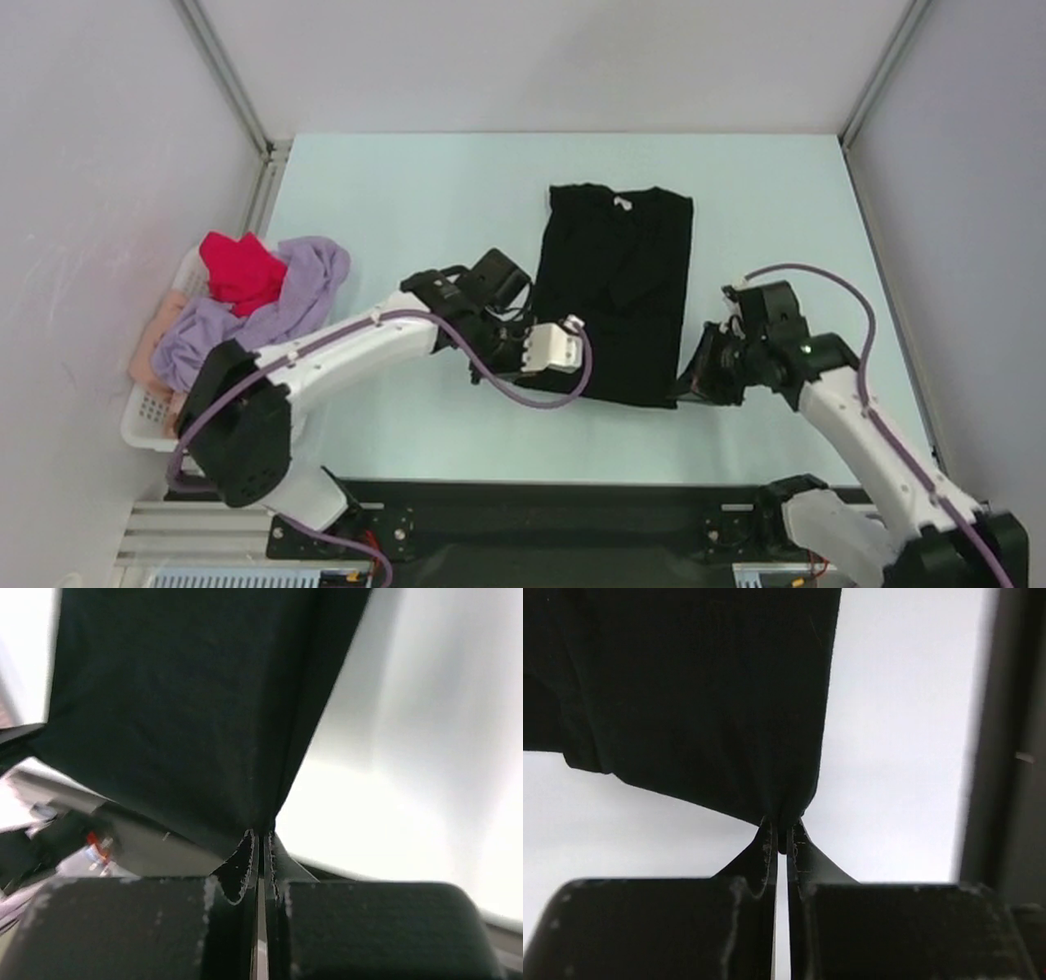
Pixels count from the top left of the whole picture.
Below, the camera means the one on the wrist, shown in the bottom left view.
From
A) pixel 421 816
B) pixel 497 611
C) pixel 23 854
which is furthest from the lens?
pixel 23 854

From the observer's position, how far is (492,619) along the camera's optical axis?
0.478 feet

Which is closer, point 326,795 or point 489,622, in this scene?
point 489,622

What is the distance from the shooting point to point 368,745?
21.2cm

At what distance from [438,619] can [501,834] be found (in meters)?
0.13

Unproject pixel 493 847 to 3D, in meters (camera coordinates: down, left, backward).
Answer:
(0.040, -0.146, -0.196)

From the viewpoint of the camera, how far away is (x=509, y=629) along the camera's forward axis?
14.4 cm

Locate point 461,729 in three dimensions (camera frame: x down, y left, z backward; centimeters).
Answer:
(-3.0, -11.2, -17.5)

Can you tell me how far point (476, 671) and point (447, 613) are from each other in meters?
0.03

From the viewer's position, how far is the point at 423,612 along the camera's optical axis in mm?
159

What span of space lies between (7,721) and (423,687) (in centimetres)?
67.0

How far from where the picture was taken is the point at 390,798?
222 mm

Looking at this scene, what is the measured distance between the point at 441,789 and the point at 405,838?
0.05 m

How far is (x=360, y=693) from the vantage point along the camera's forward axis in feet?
0.65

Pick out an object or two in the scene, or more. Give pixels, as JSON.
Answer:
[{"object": "black shirt", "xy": [179, 710]}]

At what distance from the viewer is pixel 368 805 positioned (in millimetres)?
234

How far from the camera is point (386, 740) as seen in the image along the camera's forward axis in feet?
0.67

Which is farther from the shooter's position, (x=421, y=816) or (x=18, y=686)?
(x=18, y=686)
